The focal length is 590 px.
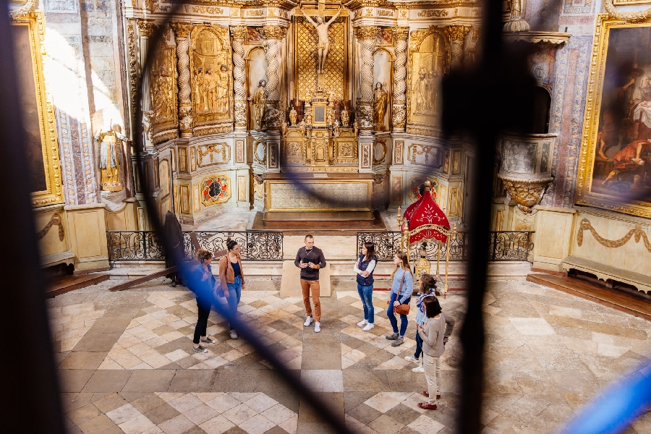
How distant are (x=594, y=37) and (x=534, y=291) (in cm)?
495

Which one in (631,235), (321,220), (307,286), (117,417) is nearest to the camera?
(117,417)

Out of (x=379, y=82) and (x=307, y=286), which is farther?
(x=379, y=82)

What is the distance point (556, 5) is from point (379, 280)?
34.1ft

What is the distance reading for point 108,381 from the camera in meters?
7.98

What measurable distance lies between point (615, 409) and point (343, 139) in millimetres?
11339

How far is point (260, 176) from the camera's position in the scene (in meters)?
17.4

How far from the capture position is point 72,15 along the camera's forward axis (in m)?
11.0

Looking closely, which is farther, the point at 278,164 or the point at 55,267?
the point at 278,164

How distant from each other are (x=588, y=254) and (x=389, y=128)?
7482 millimetres

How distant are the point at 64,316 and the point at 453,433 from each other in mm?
10273

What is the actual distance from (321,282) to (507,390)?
462cm

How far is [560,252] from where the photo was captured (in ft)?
40.4

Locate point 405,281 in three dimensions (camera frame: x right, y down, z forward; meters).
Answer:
(1.12, 0.90, 8.30)

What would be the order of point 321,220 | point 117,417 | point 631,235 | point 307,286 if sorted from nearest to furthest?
1. point 117,417
2. point 307,286
3. point 631,235
4. point 321,220

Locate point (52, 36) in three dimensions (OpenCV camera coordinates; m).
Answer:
(-5.01, -3.31, 10.89)

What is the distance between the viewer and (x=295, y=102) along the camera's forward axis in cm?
1756

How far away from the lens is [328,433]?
3.04 ft

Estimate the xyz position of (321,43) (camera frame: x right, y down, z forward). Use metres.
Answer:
(-0.11, -4.86, 16.64)

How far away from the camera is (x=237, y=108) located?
1733 cm

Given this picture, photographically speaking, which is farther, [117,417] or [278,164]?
[278,164]

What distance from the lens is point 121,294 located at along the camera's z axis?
1109cm

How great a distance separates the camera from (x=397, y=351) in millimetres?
8891
